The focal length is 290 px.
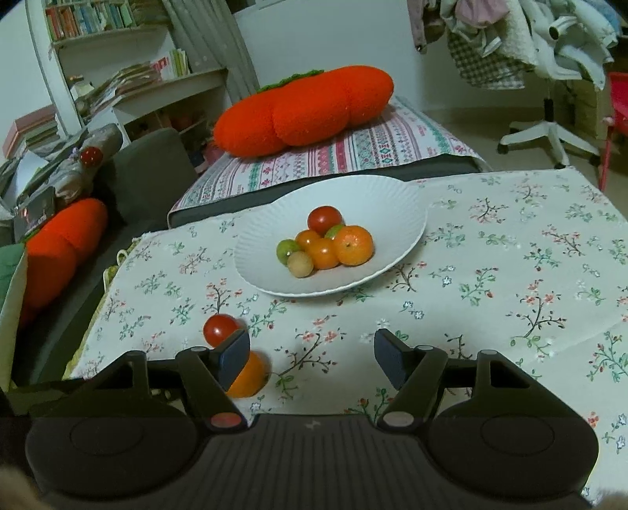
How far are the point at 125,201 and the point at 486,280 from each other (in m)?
0.66

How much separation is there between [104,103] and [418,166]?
3.884ft

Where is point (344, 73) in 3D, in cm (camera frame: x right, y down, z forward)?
(5.5, -33.0, 41.9)

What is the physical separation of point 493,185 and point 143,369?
423mm

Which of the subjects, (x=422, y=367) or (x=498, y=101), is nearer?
(x=422, y=367)

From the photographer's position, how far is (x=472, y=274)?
0.24m

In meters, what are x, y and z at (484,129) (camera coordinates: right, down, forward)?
(0.990, -0.786, 1.324)

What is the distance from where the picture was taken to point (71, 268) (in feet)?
1.24

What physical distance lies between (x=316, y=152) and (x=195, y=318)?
1.028 feet

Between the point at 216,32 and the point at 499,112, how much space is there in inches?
70.53

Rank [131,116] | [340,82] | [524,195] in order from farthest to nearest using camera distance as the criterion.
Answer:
[131,116]
[340,82]
[524,195]

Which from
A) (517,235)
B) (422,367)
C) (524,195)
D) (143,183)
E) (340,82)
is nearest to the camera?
(422,367)

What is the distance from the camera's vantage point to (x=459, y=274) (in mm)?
247

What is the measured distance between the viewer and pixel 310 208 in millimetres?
371

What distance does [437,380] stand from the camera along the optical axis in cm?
7.1

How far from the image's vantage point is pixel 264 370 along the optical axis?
213mm

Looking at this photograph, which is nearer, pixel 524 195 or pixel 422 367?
pixel 422 367

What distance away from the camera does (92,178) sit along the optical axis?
478mm

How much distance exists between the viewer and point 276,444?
0.05m

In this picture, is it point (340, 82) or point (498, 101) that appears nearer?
point (340, 82)

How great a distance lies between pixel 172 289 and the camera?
361 millimetres

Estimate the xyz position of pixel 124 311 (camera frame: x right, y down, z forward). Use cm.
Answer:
(-26.4, 6.3, 34.8)

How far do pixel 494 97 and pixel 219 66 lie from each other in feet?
5.62
